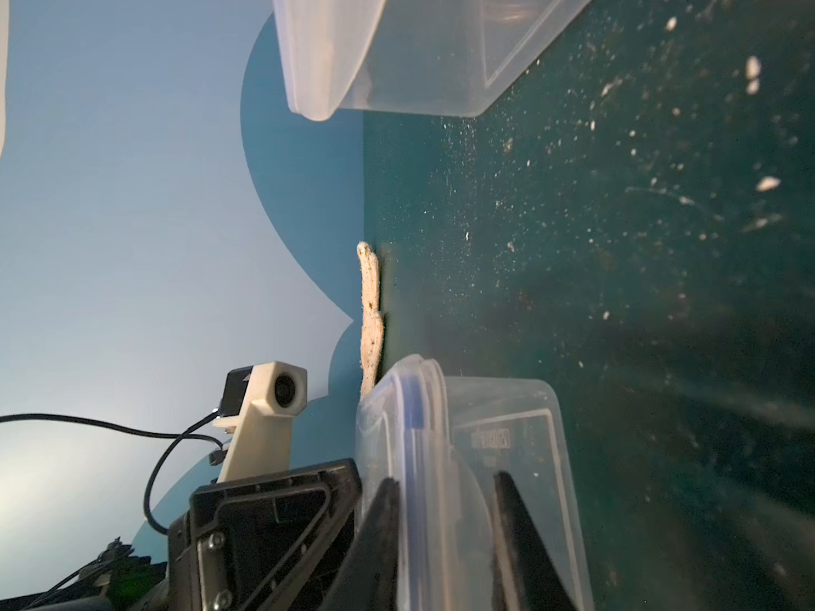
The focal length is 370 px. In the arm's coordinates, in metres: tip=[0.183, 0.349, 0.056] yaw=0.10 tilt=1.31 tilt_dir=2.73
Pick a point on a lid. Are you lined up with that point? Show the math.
Lid: pixel (417, 415)
Spot straight below the gripper: (435, 504)
Gap right in the picture ≈ -0.004 m
Gap up in the picture ≈ 0.021 m
Picture right, in the arm's axes = (cos(yaw), sin(yaw)) = (cos(0.10), sin(0.10)) = (0.995, 0.100)
Picture up, in the arm's axes = (-sin(yaw), cos(yaw)) = (-0.100, 0.995)
Move = gap right * picture right + gap up * picture up = -0.004 * (0.995, 0.100) + 0.021 * (-0.100, 0.995) = (-0.006, 0.020) m
New position = tip + move = (0.183, 0.349) + (-0.006, 0.020) = (0.177, 0.369) m
Length of the move = sqrt((-0.006)^2 + 0.020^2) = 0.021 m
Lined up (within 0.02 m)? 0.021 >= 0.02, so no
